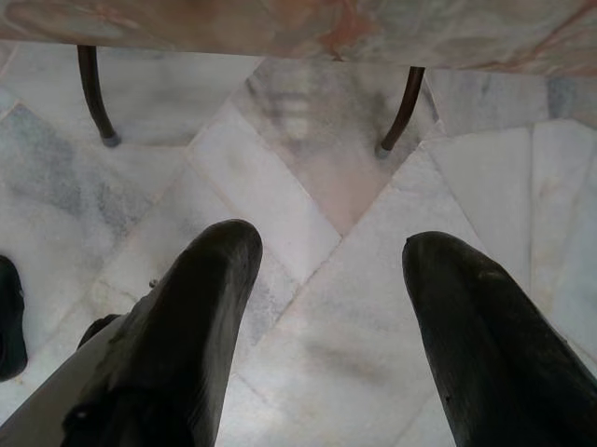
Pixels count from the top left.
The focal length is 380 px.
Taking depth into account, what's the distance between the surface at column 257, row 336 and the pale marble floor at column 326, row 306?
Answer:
13.1cm.
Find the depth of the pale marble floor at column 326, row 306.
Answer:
65.3cm.
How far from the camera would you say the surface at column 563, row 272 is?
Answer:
72.9cm.
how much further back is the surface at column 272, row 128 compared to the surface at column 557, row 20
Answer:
31.6cm.
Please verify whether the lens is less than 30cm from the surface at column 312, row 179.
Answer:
Nope.
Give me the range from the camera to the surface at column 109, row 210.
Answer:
60.0cm.
